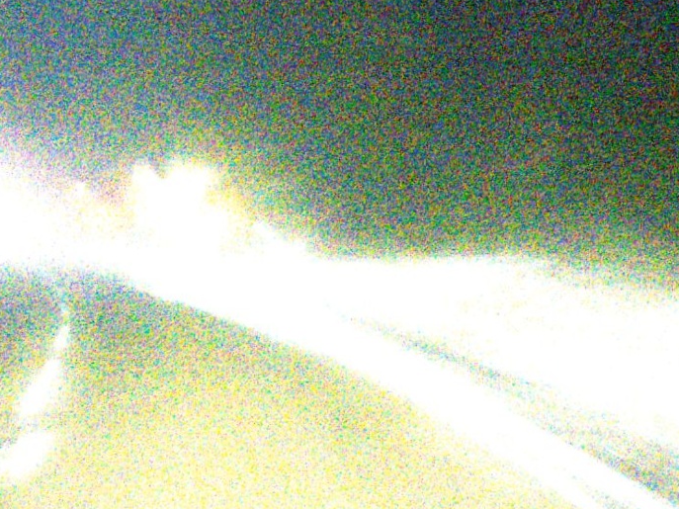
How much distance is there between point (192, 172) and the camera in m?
51.5

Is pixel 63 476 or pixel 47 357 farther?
pixel 47 357

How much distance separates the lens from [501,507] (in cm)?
908

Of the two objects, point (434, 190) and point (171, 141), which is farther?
point (171, 141)

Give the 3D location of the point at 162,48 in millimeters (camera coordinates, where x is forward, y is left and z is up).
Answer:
(56804, 6344, 7019)

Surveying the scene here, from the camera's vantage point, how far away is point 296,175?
5179 centimetres

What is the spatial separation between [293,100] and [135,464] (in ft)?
137

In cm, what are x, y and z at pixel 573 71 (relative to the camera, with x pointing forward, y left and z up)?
(3002, -437, 327)

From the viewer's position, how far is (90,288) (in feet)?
186

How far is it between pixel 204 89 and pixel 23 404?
4426 centimetres

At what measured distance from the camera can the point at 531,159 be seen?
32217 millimetres

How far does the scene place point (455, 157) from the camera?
40.4 m

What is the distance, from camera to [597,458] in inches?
410

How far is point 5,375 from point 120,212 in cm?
4153

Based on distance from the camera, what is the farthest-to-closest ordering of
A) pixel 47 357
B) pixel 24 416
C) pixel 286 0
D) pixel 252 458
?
pixel 286 0
pixel 47 357
pixel 24 416
pixel 252 458

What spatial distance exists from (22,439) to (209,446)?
133 cm

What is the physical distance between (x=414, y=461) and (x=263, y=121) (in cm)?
4154

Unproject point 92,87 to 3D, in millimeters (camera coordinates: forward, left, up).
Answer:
(56662, 8831, 5706)

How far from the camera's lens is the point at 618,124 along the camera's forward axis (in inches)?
1117

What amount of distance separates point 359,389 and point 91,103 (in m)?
42.5

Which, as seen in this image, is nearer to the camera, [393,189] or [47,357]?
[47,357]

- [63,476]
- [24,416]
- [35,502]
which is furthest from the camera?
[24,416]

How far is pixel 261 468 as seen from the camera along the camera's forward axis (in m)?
10.2
